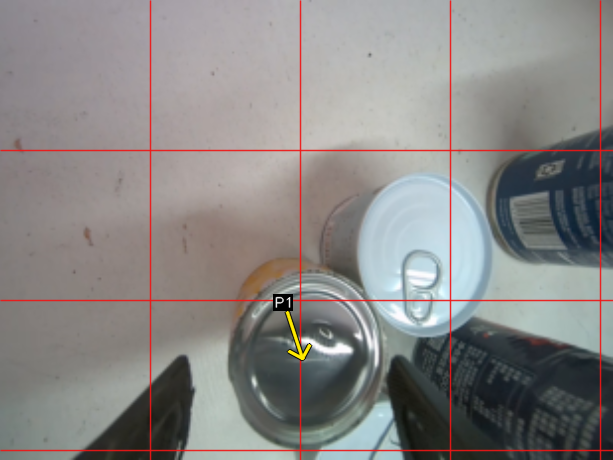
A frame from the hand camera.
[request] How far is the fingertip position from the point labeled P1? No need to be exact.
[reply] Roughly 0.01 m.
